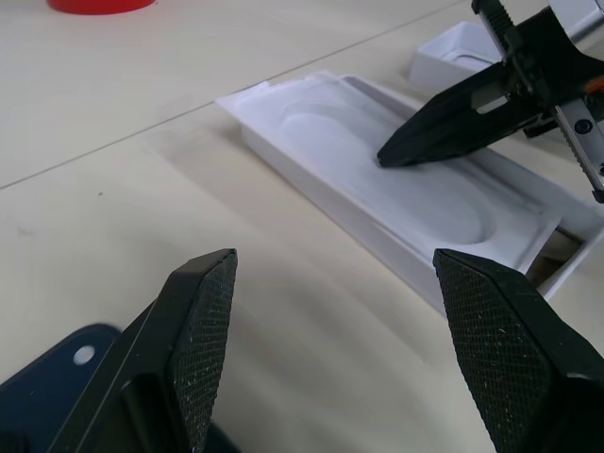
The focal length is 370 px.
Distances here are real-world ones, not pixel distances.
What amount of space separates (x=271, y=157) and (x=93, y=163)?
0.107m

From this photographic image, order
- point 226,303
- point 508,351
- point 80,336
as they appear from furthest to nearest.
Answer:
point 80,336, point 226,303, point 508,351

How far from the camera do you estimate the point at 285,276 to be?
0.177 meters

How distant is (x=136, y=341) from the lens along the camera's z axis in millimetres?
63

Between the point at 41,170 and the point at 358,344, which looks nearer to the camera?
the point at 358,344

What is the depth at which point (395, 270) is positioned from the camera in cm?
18.0

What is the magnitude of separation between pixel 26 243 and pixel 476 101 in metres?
0.225

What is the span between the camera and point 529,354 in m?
0.061

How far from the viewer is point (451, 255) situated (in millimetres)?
97

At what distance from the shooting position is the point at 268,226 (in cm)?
19.8

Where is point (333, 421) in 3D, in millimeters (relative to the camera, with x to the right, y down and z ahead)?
(11, 69, 131)

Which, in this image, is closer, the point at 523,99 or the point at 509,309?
the point at 509,309

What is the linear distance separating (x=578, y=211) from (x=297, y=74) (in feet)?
0.757

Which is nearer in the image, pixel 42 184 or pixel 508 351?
pixel 508 351

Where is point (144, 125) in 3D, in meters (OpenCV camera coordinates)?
(-0.106, -0.069, 0.251)

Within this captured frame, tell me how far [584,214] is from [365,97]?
0.462 feet

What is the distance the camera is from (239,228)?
0.196 m

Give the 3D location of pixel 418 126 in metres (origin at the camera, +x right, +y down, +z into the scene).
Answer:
(0.059, -0.051, 0.186)

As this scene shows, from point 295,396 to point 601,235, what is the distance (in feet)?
0.554

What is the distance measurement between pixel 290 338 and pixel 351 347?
26 mm

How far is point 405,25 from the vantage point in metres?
0.419

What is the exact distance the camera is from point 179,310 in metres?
0.067

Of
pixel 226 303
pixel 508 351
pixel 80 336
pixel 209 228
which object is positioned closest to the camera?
pixel 508 351
